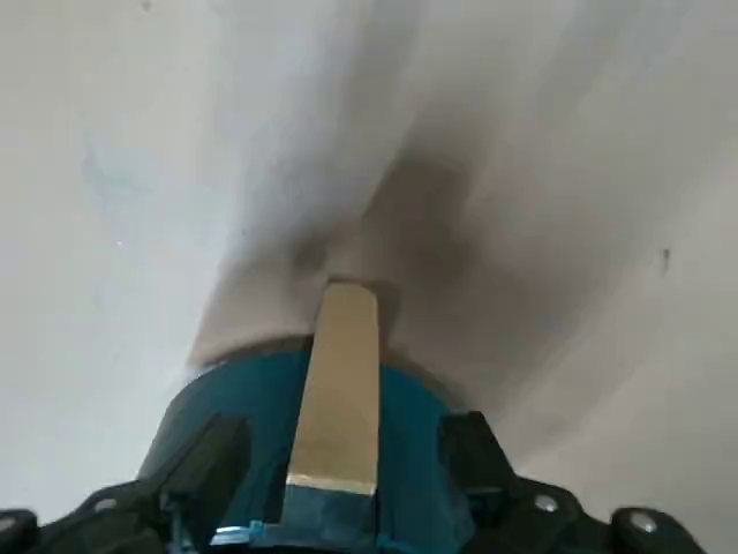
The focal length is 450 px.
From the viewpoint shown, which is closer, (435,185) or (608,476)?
(435,185)

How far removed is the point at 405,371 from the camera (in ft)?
1.013

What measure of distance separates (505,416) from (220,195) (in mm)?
254

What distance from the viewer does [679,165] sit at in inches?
8.55

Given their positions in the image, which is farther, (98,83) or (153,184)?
(153,184)

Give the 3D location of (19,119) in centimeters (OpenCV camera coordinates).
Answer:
(-16.8, -7.7, 21.0)

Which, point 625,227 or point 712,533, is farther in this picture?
point 712,533

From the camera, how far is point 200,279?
265 millimetres

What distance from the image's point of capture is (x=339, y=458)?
17.5 centimetres

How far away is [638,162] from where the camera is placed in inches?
8.52

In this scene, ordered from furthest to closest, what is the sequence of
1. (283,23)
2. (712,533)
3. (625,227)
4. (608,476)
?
(712,533), (608,476), (625,227), (283,23)

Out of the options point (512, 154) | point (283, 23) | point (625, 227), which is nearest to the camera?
point (283, 23)

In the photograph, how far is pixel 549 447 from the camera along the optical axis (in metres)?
0.359

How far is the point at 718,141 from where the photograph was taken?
210 millimetres

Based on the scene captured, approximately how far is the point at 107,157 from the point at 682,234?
303mm

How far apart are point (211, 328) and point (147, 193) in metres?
0.096

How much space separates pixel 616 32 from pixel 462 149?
0.252 feet

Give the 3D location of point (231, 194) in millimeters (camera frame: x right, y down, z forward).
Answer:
(-74, -45, 232)

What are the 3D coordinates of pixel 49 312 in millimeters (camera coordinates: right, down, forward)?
(-207, 19, 282)

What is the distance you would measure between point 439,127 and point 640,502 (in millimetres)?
401

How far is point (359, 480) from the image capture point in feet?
0.559

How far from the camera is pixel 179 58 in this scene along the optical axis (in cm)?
19.3

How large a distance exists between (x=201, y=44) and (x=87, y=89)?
60 millimetres
